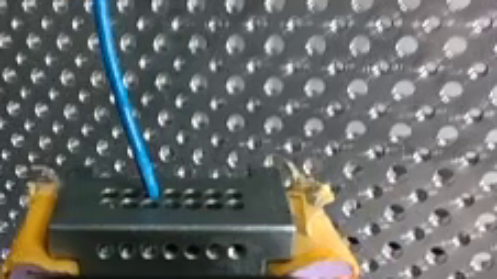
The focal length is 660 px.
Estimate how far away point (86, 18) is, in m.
0.355
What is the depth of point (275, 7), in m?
0.312
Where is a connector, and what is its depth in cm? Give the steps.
Position in the image: (168, 231)
Edges: (49, 221), (293, 221)
Apparent span = 293 - 49 = 244 px
True span ≈ 4.6 cm
Depth = focal length · true span / apparent span = 660 · 4.6 / 244 = 12.4 cm
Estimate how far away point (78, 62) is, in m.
0.367
